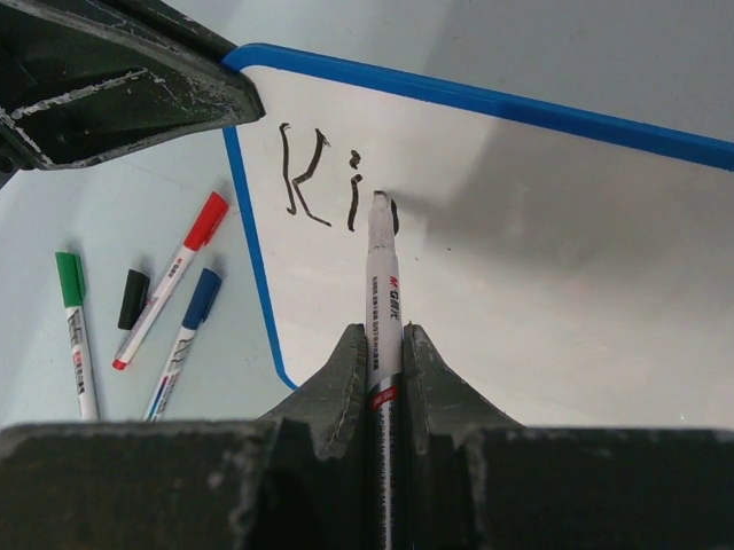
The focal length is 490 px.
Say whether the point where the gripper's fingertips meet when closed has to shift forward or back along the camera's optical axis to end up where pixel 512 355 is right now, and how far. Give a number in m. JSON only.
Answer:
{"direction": "forward", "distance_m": 0.061}

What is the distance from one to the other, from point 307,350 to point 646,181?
18.5 cm

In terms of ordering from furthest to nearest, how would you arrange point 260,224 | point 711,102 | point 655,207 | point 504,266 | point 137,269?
point 137,269 → point 711,102 → point 260,224 → point 504,266 → point 655,207

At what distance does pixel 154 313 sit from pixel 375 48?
9.42 inches

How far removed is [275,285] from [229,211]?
0.132 meters

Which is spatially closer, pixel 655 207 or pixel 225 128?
pixel 655 207

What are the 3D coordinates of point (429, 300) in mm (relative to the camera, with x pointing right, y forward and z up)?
(26, 206, -11)

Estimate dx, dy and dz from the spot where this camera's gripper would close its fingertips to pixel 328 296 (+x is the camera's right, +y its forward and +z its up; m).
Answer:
(-0.024, 0.080, 0.008)

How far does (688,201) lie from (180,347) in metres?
0.311

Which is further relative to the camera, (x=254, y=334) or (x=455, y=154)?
(x=254, y=334)

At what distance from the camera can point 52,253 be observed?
383 mm

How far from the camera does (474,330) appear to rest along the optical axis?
0.208 metres

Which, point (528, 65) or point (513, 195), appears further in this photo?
point (528, 65)

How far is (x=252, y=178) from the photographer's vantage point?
0.645 ft

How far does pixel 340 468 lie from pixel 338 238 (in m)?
0.145

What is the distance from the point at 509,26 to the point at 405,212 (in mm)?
212

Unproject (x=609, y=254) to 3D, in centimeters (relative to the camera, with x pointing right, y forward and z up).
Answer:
(8.0, 15.8, 0.7)

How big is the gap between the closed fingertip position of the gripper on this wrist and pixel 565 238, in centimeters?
6.7

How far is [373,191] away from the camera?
17.7 centimetres

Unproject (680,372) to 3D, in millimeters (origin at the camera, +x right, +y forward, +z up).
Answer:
(120, 181, -37)

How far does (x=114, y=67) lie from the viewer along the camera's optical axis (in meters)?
0.163

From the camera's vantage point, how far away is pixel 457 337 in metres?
0.214

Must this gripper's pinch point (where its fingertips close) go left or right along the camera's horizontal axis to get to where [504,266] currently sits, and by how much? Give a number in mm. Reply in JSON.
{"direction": "right", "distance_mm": 43}

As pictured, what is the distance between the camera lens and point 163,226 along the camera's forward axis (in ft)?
1.185

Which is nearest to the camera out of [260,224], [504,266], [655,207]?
[655,207]

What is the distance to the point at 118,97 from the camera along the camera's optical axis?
0.564 ft

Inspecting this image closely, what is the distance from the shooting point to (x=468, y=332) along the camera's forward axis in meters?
0.210
